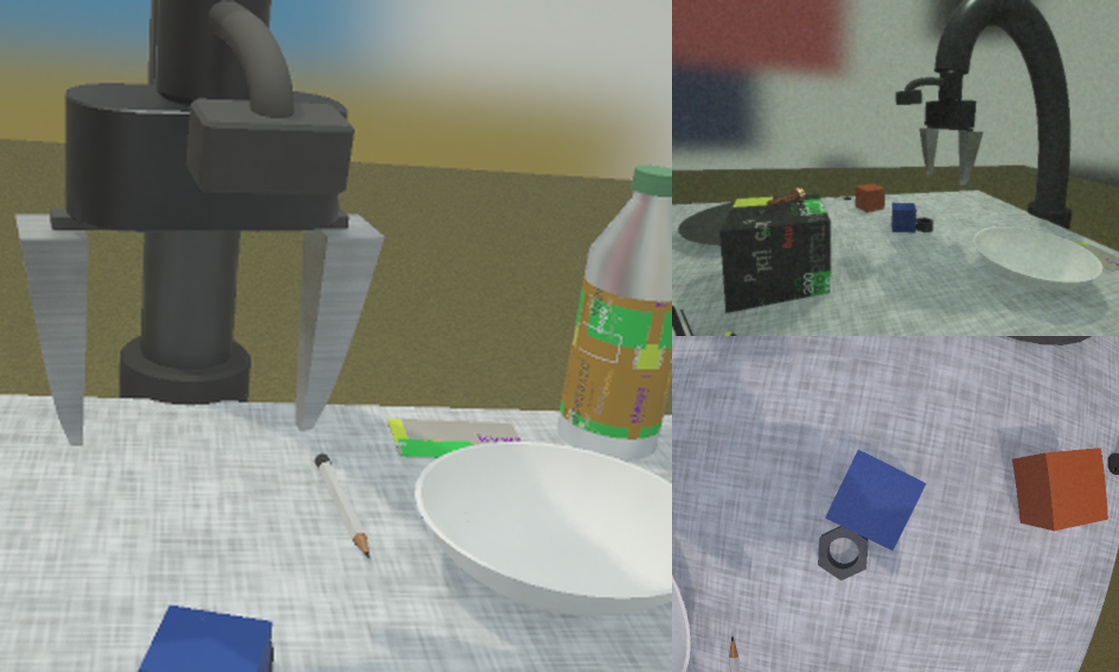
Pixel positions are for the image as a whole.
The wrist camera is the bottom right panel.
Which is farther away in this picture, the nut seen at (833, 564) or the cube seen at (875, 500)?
the nut
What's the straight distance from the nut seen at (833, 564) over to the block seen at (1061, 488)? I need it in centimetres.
15.6 centimetres
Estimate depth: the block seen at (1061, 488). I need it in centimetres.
18.8 centimetres
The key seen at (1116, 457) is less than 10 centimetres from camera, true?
no
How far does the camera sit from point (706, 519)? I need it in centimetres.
21.3 centimetres
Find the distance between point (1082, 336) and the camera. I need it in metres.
0.221 metres
